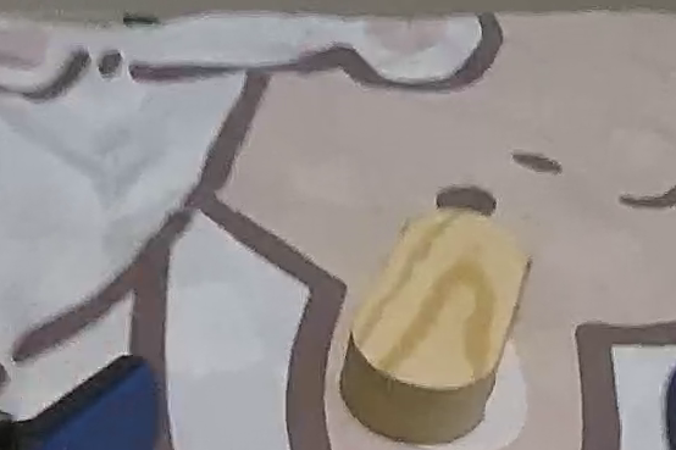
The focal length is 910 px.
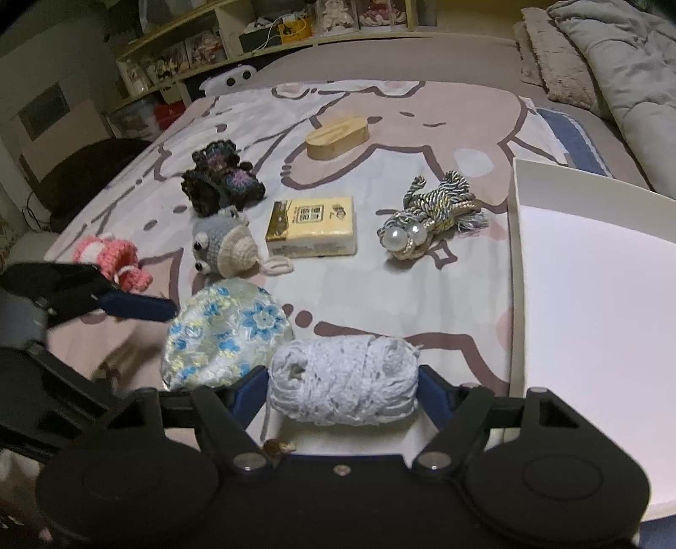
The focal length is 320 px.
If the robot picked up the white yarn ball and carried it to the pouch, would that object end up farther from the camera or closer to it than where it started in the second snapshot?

farther

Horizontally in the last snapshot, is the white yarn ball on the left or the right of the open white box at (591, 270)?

left

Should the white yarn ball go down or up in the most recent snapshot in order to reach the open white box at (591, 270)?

up

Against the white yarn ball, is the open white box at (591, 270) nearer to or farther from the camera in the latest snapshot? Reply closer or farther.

farther

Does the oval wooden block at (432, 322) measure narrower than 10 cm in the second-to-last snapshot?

yes

